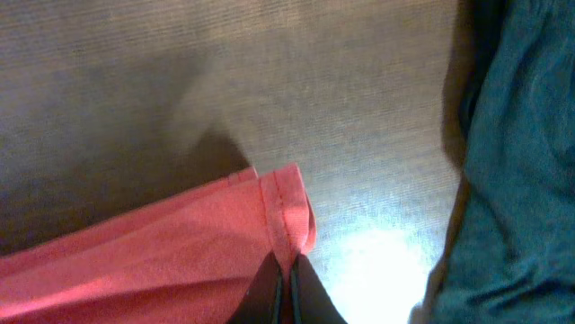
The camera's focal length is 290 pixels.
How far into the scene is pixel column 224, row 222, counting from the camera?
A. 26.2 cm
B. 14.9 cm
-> B.
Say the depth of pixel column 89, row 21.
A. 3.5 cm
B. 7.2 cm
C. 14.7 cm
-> C.
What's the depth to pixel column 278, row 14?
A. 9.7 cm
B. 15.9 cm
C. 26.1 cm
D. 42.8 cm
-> B.
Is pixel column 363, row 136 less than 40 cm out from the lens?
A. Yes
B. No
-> A.
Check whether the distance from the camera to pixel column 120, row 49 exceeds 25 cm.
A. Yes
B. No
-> B.
